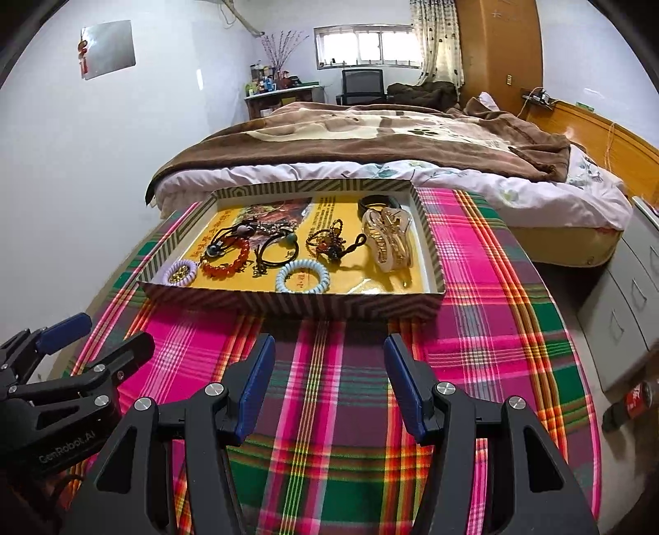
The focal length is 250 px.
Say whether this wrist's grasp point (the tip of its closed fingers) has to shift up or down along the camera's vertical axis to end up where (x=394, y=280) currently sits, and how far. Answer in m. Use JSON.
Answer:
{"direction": "up", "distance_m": 0.033}

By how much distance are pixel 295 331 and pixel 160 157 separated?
1.716 metres

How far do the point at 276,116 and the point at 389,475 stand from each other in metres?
1.314

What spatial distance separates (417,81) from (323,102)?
103.1 centimetres

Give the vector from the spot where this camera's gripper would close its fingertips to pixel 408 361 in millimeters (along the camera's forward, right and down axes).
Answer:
(-38, 31, -3)

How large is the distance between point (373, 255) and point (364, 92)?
265.1 centimetres

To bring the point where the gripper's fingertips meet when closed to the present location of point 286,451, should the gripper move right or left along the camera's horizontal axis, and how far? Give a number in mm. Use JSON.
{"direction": "left", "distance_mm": 29}

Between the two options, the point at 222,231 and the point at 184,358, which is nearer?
the point at 184,358

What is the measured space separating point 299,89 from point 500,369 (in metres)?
2.710

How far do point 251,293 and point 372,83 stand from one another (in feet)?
9.036

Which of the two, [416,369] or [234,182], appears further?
[234,182]

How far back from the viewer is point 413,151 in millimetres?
705

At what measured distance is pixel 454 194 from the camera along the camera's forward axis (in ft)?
1.244

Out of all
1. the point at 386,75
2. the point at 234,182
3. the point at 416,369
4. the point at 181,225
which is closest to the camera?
the point at 416,369

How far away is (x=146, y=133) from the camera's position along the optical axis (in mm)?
1099

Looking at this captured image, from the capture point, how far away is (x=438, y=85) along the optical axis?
5.813 feet

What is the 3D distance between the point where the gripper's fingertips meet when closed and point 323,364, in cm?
7.1

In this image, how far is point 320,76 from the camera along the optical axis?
2123 mm

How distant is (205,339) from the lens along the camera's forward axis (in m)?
0.216

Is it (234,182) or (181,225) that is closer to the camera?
(181,225)

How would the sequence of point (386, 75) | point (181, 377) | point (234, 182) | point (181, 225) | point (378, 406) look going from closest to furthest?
point (378, 406) → point (181, 377) → point (181, 225) → point (234, 182) → point (386, 75)

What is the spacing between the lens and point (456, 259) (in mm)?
263

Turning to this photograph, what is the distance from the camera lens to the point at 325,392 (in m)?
0.174

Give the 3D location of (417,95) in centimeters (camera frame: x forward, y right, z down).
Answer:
(180.9, 83.3, -168.7)

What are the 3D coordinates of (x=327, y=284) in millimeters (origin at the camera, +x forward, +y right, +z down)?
(242, 0, 7)

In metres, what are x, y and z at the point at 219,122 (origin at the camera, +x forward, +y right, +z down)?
(1.768, -0.943, -1.343)

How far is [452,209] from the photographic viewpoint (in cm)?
34.4
